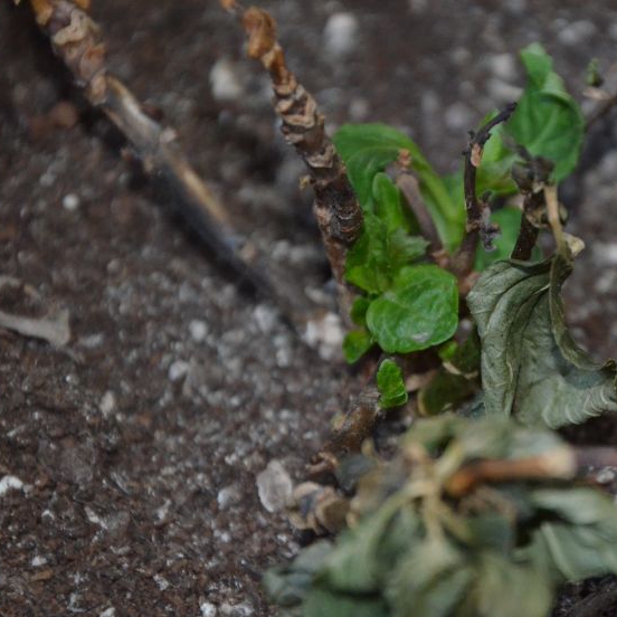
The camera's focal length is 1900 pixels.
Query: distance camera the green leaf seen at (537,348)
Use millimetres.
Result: 394
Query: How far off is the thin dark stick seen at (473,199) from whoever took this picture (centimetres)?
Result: 39.4
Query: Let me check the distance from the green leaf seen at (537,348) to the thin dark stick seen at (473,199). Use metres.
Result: 0.034
